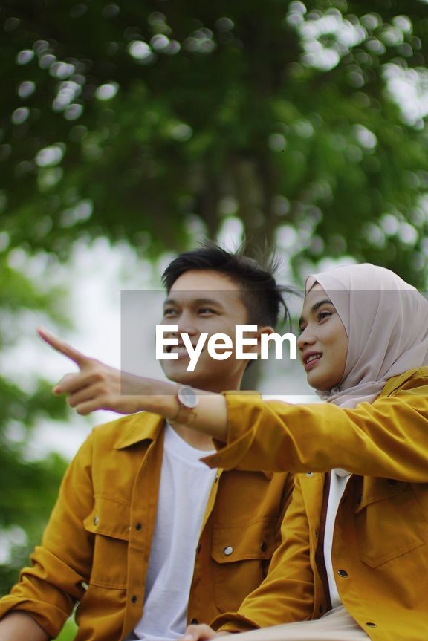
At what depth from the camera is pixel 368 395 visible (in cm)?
258

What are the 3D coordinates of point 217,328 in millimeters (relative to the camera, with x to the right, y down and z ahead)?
(11, 26, 3209)

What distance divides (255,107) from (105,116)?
0.94 metres

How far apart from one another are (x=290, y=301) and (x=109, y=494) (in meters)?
1.06

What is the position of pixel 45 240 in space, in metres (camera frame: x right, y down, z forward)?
(-1.24, -0.59, 7.47)

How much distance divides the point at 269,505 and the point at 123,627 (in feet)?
1.79

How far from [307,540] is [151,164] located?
4.69 meters

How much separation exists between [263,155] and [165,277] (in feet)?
11.5

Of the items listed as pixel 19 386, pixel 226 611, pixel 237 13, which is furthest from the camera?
pixel 19 386

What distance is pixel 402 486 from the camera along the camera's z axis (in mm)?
2452

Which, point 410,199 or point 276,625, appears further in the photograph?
point 410,199

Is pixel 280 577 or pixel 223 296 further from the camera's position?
pixel 223 296

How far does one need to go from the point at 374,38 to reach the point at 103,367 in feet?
14.5

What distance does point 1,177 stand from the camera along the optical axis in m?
6.40

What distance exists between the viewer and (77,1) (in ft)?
17.5

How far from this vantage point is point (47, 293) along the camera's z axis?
11.4 meters

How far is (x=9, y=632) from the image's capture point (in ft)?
9.60

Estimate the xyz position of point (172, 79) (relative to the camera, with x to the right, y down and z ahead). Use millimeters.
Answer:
(-251, -1441, 6088)

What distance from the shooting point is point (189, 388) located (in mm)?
2175

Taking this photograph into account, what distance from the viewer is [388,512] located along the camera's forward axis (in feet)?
8.00

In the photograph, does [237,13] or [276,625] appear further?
[237,13]

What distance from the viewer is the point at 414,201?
6790 mm

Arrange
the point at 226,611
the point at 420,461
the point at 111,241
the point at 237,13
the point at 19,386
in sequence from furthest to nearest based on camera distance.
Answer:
the point at 19,386
the point at 111,241
the point at 237,13
the point at 226,611
the point at 420,461
